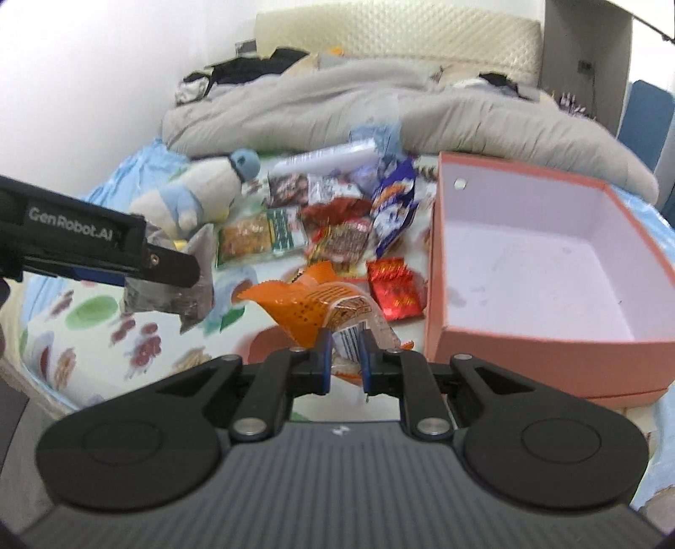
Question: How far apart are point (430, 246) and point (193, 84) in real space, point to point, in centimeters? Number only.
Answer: 190.1

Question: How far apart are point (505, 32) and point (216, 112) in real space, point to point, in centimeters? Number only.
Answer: 171.2

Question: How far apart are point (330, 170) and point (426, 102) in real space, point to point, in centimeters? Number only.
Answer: 33.8

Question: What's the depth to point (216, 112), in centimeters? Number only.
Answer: 86.6

